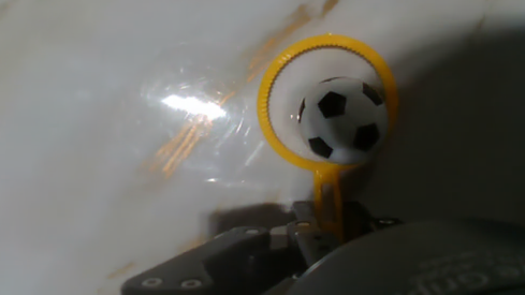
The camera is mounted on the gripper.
Q: I'm curious how wide the small black-and-white ball at [343, 112] is. (Unit: millimetres)
A: 34
Q: Given the marble slab at [149, 1] and the small black-and-white ball at [343, 112], return the one closer to the camera.
A: small black-and-white ball
